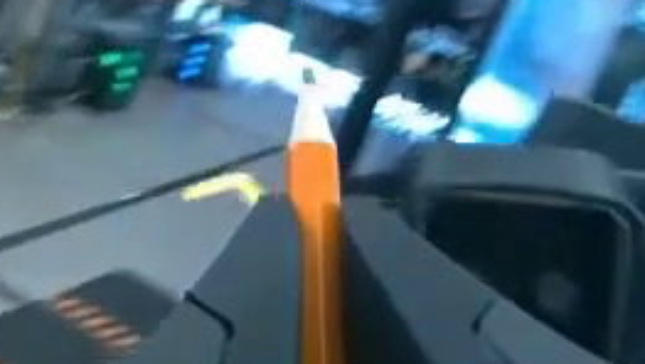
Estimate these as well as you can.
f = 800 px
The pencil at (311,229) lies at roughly 0.1 meters from the camera.
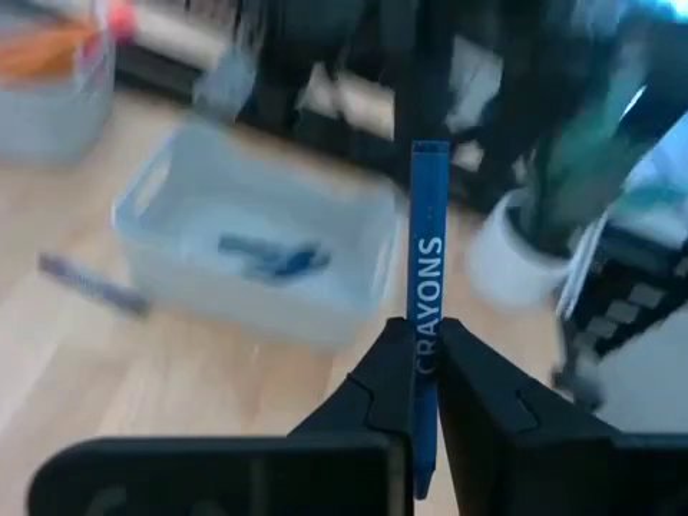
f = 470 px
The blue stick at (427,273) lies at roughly 0.1 meters from the camera.
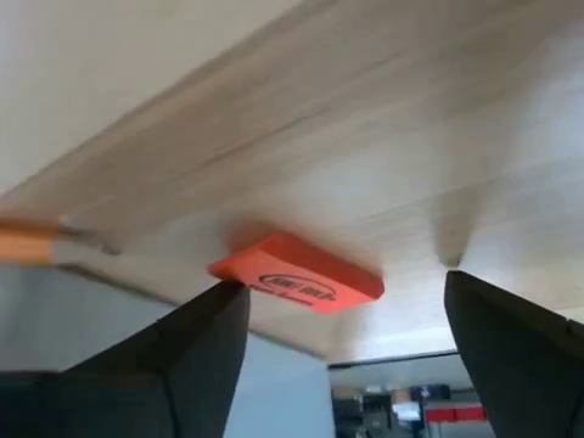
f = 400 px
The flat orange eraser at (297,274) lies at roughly 0.1 meters from the camera.
